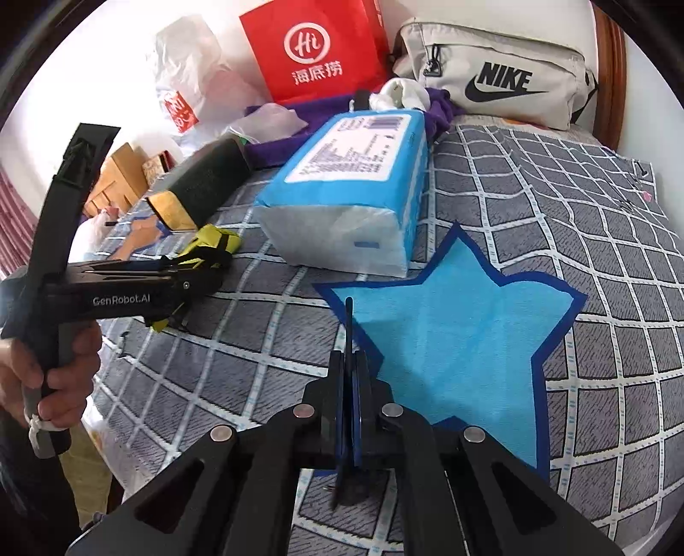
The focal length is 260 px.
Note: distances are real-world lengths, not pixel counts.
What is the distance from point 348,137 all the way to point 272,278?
116 millimetres

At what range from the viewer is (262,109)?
340 millimetres

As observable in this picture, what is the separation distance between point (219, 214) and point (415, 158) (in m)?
0.21

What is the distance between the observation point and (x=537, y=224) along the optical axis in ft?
0.47

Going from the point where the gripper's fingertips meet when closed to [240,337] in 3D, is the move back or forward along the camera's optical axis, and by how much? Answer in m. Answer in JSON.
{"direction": "forward", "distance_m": 0.025}

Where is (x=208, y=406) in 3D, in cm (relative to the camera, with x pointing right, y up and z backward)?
(-8.4, -7.0, -13.2)

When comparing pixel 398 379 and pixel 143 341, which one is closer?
pixel 398 379

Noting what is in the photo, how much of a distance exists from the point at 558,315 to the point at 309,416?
0.13 m

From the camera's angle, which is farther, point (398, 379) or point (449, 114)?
point (449, 114)

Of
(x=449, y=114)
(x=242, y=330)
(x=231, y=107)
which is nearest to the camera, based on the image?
(x=242, y=330)

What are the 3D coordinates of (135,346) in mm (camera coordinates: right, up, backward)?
(-188, -49, -174)

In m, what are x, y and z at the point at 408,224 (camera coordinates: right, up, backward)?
(0.034, 0.037, -0.140)

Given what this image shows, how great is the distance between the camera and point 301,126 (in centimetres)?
35.5

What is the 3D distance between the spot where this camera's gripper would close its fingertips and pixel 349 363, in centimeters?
1.9

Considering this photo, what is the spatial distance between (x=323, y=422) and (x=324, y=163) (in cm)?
14.2

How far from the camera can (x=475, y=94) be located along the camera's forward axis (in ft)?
0.94

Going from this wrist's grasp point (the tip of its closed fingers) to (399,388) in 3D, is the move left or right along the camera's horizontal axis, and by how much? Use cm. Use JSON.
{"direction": "right", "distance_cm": 2.4}

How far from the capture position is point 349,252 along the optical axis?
0.499ft

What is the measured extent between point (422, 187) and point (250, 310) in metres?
0.16

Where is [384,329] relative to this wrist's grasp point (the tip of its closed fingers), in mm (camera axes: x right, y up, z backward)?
(19, 16, -7)

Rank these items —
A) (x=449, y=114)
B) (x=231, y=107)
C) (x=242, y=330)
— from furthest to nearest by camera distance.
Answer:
(x=231, y=107) → (x=449, y=114) → (x=242, y=330)

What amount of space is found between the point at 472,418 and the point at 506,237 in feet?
0.40

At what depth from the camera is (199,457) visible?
5.2 cm

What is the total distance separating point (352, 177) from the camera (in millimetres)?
134

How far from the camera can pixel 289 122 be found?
1.157ft

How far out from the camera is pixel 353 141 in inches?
6.40

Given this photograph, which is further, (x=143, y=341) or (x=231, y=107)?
(x=231, y=107)
